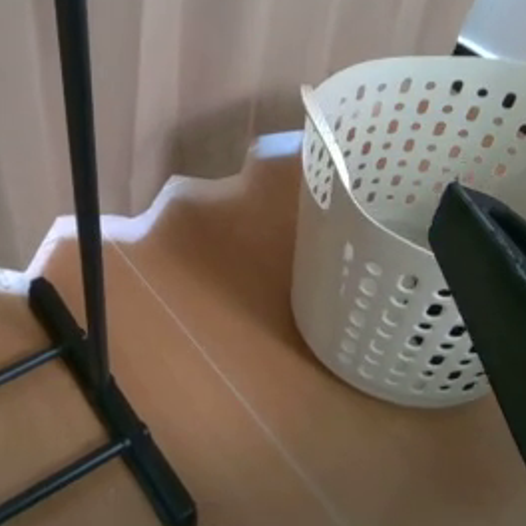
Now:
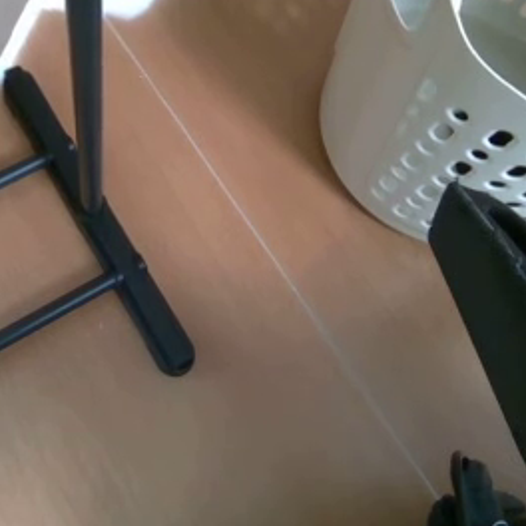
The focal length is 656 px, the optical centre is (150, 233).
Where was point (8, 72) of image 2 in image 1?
[33, 282]
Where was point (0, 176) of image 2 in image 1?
[23, 363]
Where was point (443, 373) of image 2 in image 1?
[433, 523]
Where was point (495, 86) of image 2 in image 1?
[389, 239]
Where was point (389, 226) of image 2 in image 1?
[360, 390]
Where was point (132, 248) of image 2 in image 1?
[136, 417]
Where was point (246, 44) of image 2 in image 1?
[226, 255]
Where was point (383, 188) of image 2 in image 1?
[346, 351]
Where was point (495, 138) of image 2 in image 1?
[405, 283]
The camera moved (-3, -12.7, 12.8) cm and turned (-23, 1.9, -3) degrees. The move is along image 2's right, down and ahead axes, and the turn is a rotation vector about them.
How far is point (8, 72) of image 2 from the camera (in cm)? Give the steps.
In image 1: (33, 282)
Lens distortion: small
Corrected for the turn = (33, 282) rotated by (23, -1.9, 3) degrees = (8, 3)
Shift in y = 3 - 72 = -69 px
Pixels from centre = 3 - 233 = -230 px
Depth = (focal length · move down - pixels from centre · move ahead) / shift = (656 · (-12.7) - (-230) · 12.8) / (-69) = (-8331.2 - (-2944)) / (-69) = -5387.2 / (-69) = 78.1 cm
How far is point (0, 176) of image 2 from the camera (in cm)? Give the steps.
In image 1: (23, 363)
Lens distortion: small
Corrected for the turn = (23, 363) rotated by (23, -1.9, 3) degrees = (0, 89)
Shift in y = 89 - 176 = -87 px
Pixels from centre = 89 - 233 = -144 px
Depth = (focal length · move down - pixels from centre · move ahead) / shift = (656 · (-12.7) - (-144) · 12.8) / (-87) = (-8331.2 - (-1843.2)) / (-87) = -6488 / (-87) = 74.6 cm
